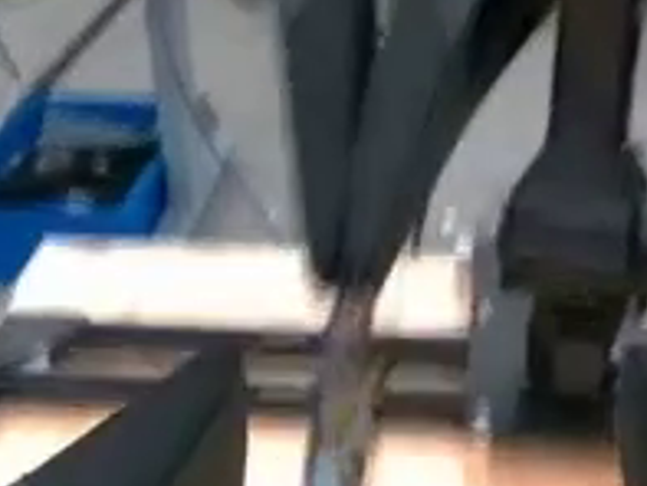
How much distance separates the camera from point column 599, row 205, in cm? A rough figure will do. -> ~55 cm
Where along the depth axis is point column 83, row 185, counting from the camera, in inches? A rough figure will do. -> ~91 in
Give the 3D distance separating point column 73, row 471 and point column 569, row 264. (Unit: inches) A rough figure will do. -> ~20 in
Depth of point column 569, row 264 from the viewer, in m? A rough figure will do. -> ~0.56 m
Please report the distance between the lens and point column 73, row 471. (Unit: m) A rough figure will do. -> ~0.08 m
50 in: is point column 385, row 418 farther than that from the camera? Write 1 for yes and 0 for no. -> 0
